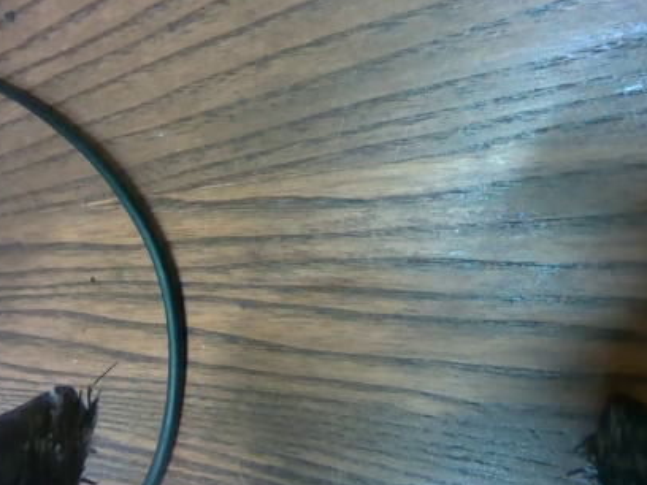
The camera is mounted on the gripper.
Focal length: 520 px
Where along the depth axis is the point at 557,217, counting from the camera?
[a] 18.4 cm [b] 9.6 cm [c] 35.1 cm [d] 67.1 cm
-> [b] 9.6 cm
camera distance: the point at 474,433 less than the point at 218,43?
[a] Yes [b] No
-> [a] Yes
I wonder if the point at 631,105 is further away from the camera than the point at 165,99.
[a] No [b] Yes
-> [a] No
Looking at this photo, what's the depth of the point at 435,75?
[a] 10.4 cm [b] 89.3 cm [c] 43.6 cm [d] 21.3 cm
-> [a] 10.4 cm
